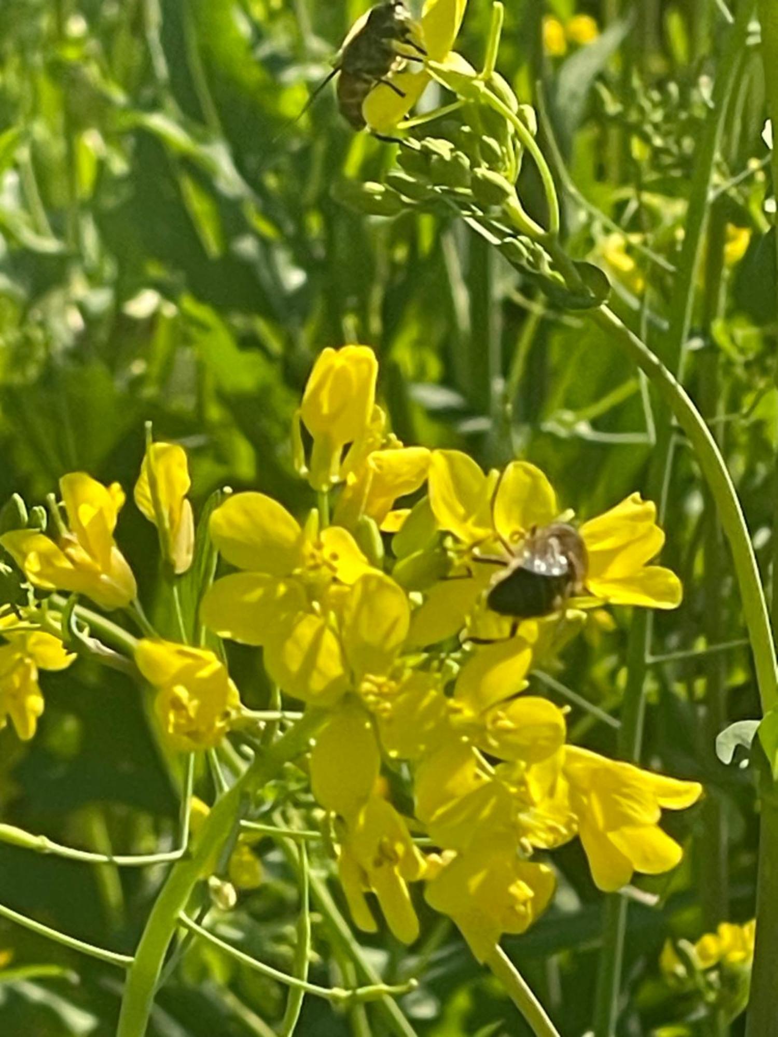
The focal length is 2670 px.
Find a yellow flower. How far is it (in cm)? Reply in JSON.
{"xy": [541, 508], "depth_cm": 23.0}
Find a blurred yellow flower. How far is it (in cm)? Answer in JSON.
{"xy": [380, 868], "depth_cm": 23.1}
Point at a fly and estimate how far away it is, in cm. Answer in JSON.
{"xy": [540, 573], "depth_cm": 22.1}
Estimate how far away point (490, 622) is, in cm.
22.6
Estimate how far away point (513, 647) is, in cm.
22.3
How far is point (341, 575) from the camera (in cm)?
22.5
